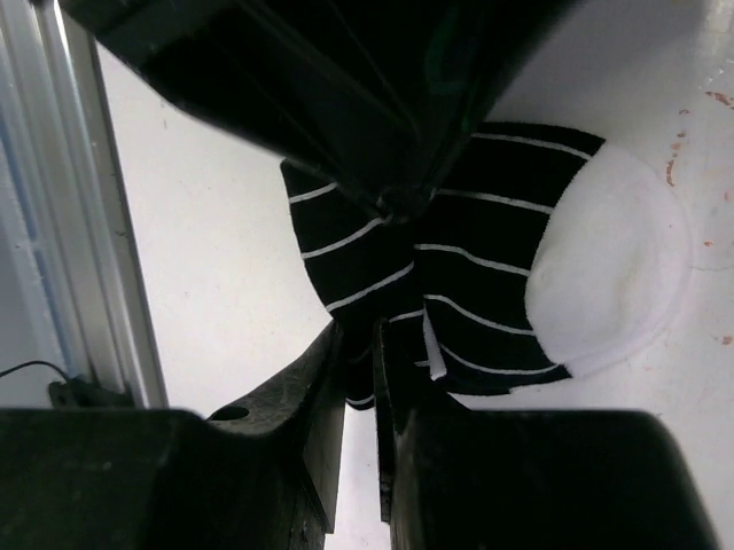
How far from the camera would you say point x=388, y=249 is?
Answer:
13.1cm
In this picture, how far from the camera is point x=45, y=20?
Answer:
19.4cm
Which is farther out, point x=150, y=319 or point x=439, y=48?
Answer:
Point x=150, y=319
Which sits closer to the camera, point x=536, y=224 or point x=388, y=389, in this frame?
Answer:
Point x=388, y=389
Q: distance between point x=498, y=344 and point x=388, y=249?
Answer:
4.4cm
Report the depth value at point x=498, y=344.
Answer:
13.5cm
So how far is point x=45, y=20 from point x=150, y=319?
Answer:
14.2cm
